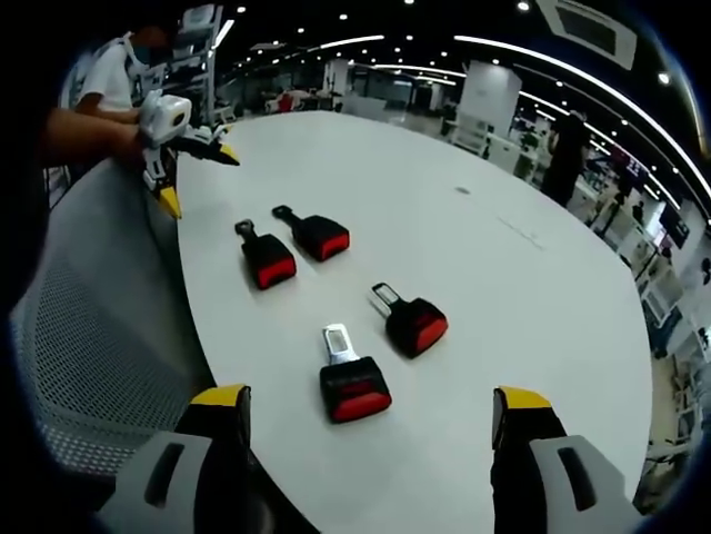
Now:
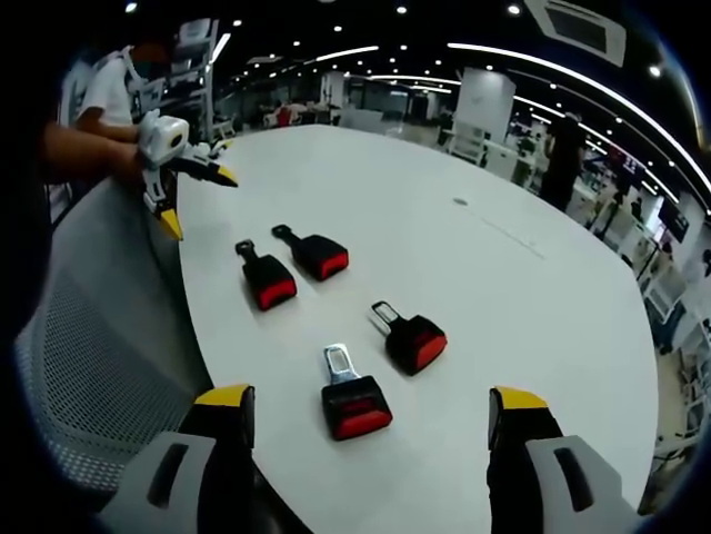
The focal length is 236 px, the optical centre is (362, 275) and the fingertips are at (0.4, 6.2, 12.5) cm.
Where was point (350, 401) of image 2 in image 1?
[349, 383]
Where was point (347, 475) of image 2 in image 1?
[343, 459]
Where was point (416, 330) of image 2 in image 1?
[416, 313]
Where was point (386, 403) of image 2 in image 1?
[385, 385]
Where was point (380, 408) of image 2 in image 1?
[379, 391]
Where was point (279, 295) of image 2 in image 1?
[278, 274]
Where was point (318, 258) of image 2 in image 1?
[318, 238]
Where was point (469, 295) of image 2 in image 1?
[470, 281]
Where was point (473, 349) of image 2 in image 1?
[474, 335]
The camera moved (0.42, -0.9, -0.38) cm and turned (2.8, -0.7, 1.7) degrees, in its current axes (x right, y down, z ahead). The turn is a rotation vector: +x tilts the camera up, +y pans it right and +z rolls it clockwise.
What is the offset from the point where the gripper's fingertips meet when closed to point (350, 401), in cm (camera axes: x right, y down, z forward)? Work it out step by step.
Match in image 1: (349, 383)
Lens distortion: small
Without the rotation = (349, 383) rotated by (-2.8, 0.7, -1.7) degrees = (355, 398)
Disparity in x = 355 - 350 = 5 px, too small to triangulate
Depth by eye ≈ 17.4 cm
Right of the camera ≈ -1.0 cm
Down from the camera ≈ 10.4 cm
From the fingertips = (right, down, depth) - fingertips = (-1.0, 10.4, 17.4) - (0.4, 6.2, 12.5) = (-1.4, 4.2, 4.9) cm
Between the fingers? no
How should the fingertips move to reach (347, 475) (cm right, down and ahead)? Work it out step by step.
Match in image 1: (343, 459)
Lens distortion: too large to triangulate
Depth by eye ≈ 14.2 cm
Right of the camera ≈ -1.3 cm
Down from the camera ≈ 16.4 cm
From the fingertips = (right, down, depth) - fingertips = (-1.3, 16.4, 14.2) - (0.4, 6.2, 12.5) = (-1.7, 10.2, 1.7) cm
Between the fingers? no
